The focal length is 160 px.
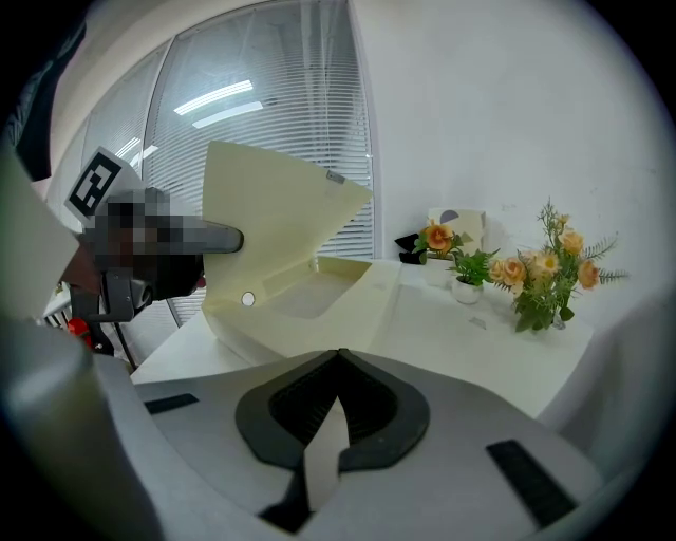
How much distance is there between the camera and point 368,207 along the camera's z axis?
1.910ft

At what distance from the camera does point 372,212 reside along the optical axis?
58.0cm

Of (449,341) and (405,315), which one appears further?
(405,315)

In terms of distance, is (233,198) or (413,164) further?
(413,164)

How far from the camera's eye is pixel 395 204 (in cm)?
55.5

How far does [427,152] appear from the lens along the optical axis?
0.499m

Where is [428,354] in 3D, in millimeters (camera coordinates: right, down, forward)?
(109, 104, 169)

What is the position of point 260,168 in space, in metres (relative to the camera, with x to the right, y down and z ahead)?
(-0.078, -0.100, 0.132)

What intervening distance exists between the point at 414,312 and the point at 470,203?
465mm

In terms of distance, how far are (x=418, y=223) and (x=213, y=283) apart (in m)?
0.655

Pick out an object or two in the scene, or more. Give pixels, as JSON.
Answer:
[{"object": "box", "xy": [354, 298]}]

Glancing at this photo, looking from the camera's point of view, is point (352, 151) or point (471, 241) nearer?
point (471, 241)

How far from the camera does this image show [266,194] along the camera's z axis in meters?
0.152

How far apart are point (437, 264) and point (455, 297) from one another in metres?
0.080

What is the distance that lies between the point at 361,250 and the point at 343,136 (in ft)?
1.499

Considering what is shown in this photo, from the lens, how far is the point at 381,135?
0.480 metres

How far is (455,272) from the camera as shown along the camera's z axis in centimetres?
29.3

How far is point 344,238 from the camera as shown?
0.612 meters
